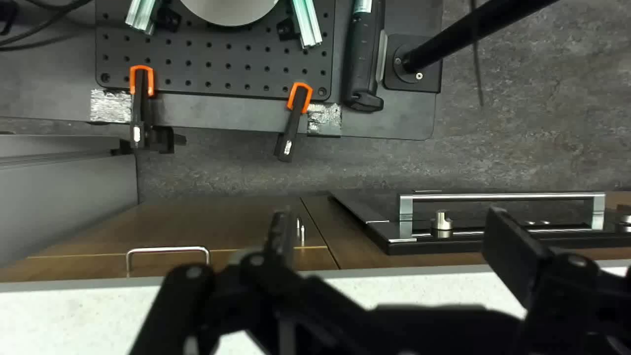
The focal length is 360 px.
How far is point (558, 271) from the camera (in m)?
0.108
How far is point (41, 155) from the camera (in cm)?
73.5
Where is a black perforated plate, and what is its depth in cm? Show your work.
Pixel: (209, 59)
Opposite edges: (96, 50), (332, 50)
Span in the image = 332 - 96 = 236 px
Actual span ≈ 31.1 cm
Distance from the camera = focal length · actual span / span in the image = 360 · 31.1 / 236 = 47.4 cm
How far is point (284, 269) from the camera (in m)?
0.111
